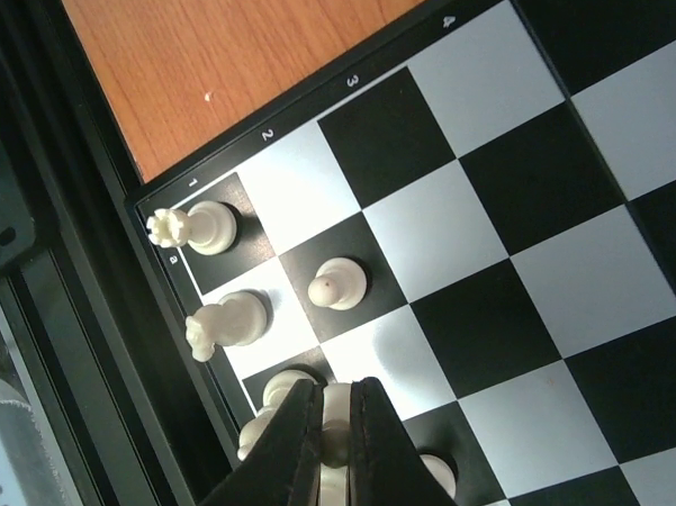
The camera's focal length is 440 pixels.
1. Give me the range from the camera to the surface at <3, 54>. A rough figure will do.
Somewhere near 20 centimeters.
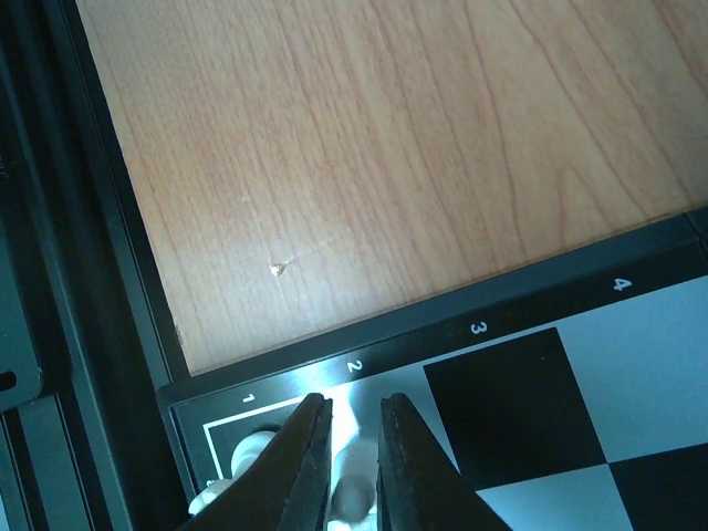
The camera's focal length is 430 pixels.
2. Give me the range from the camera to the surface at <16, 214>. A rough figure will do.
Somewhere near 16 centimeters.
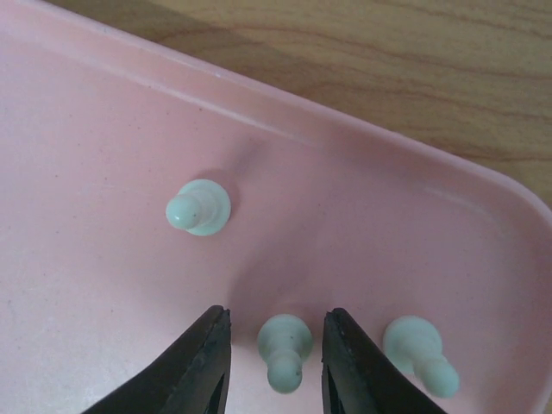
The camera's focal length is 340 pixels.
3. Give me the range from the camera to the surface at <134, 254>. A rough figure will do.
Somewhere near 10 centimeters.
